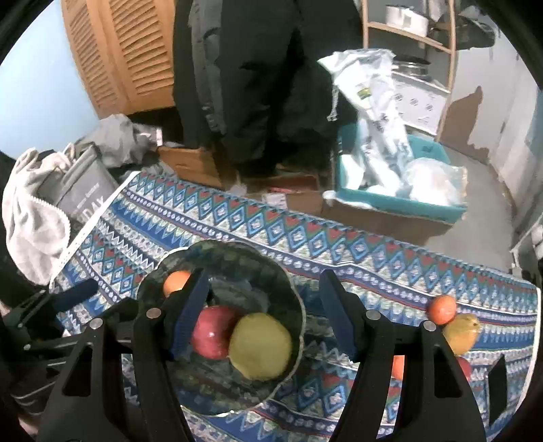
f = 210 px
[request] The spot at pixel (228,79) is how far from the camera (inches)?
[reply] Looks like 14.8 inches.
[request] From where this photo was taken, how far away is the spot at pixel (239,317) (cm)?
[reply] It's roughly 23.1 centimeters from the lens.
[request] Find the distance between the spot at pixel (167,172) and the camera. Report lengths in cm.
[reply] Its depth is about 88.4 centimeters.
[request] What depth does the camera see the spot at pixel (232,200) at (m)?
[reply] It's 0.376 meters away.
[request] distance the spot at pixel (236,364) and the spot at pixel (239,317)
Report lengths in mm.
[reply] Roughly 61 millimeters.
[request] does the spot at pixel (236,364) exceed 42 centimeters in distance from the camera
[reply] No.
